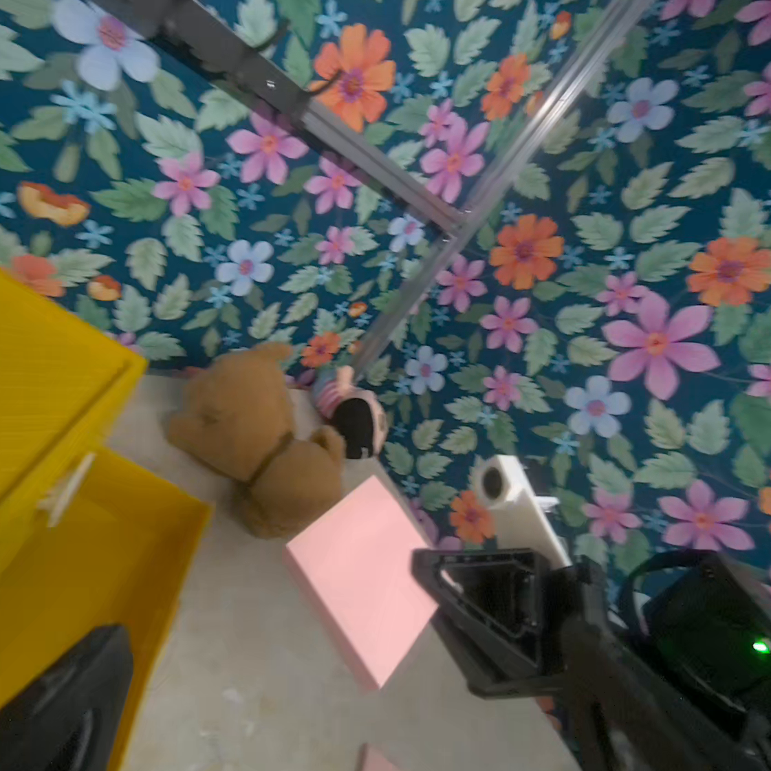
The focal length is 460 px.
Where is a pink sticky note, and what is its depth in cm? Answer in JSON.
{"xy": [350, 557], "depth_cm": 24.1}
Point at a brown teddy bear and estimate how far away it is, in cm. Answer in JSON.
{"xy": [231, 428], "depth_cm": 54.8}
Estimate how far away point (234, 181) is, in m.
0.58
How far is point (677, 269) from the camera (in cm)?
66.1
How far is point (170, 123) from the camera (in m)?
0.49
